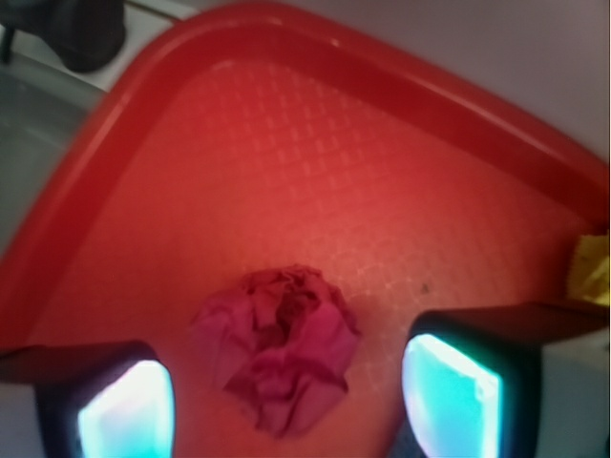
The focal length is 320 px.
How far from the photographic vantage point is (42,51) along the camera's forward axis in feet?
0.552
